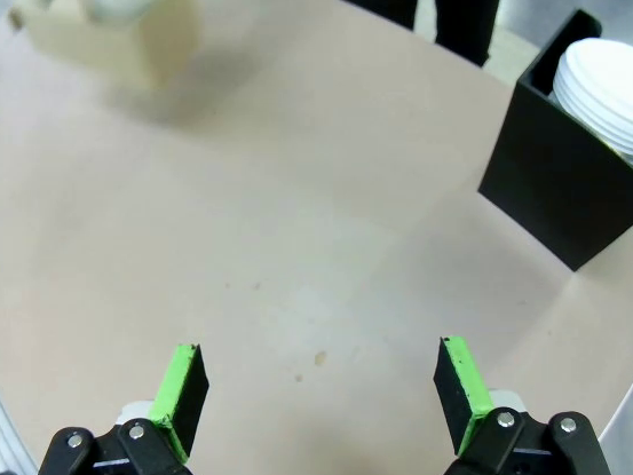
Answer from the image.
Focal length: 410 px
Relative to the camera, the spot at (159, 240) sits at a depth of 369 millimetres.
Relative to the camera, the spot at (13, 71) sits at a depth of 538 millimetres.
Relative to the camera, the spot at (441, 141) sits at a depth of 361 millimetres.
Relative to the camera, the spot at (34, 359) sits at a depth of 345 millimetres.
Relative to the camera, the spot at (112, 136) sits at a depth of 428 millimetres.
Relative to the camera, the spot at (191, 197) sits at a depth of 379 millimetres.
